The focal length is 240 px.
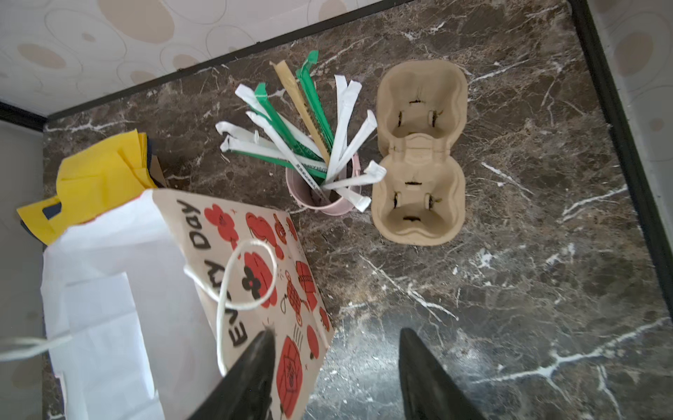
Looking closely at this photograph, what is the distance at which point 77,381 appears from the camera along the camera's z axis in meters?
0.180

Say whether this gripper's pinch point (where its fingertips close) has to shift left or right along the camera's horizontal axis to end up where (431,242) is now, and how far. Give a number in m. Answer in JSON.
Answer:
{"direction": "right", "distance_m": 0.110}

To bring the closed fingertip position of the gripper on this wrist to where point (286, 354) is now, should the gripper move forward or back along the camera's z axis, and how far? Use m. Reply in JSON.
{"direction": "forward", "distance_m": 0.123}

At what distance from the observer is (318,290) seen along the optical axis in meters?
0.404

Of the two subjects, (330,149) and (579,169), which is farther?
(579,169)

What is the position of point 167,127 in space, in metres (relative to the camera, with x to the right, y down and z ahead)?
(-0.358, -0.161, 0.500)

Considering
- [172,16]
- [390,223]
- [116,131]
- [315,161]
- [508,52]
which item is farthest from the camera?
[116,131]

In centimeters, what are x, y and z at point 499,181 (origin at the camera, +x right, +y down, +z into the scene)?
(25.9, -4.1, 37.1)

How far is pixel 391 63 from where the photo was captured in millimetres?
423

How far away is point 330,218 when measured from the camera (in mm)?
414

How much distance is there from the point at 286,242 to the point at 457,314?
0.284 m

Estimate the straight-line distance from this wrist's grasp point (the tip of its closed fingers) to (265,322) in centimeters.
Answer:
13.5

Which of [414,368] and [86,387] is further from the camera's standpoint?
[86,387]

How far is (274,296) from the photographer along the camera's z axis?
0.796ft

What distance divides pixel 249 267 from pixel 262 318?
0.144 ft

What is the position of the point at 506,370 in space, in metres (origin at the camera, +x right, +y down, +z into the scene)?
(0.250, 0.220, 0.344)

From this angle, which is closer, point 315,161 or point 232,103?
point 315,161

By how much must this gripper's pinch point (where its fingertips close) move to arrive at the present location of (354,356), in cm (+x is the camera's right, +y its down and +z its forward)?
(3.0, 17.4, 29.0)

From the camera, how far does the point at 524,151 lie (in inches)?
14.53

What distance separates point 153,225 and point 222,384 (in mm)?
211

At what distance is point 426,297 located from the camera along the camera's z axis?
0.373 metres

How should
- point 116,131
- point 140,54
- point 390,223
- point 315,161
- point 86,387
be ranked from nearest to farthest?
point 86,387 < point 390,223 < point 315,161 < point 140,54 < point 116,131

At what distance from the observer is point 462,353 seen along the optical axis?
0.357m

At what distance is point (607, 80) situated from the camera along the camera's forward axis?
0.377 meters

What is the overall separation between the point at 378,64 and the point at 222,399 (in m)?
0.481

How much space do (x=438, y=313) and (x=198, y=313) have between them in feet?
1.117

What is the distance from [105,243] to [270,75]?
0.384 metres
